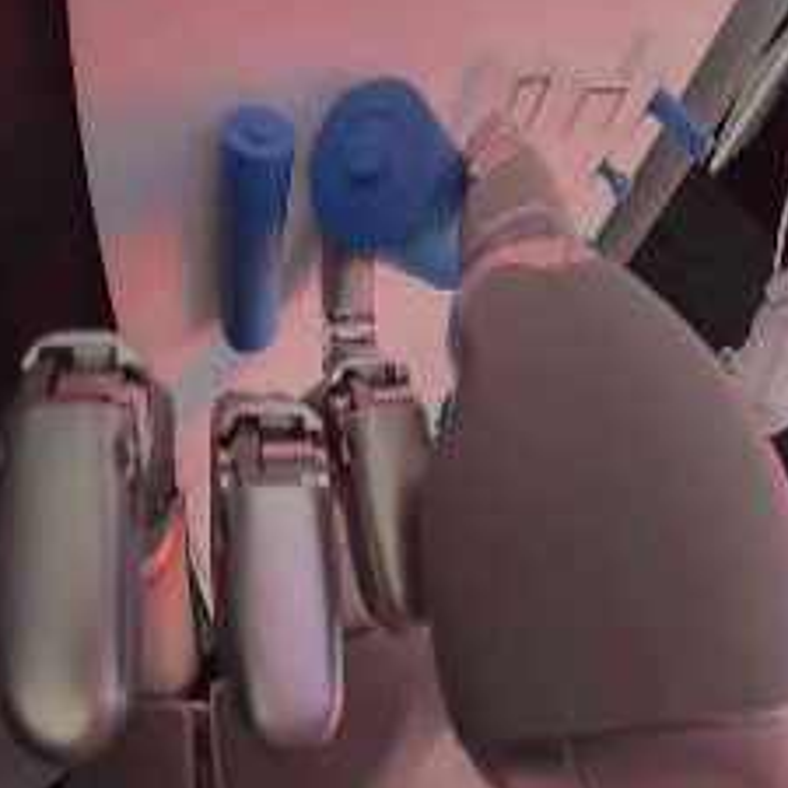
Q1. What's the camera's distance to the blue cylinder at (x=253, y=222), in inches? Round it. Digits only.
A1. 3

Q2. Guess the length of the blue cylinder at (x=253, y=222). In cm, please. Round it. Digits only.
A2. 5

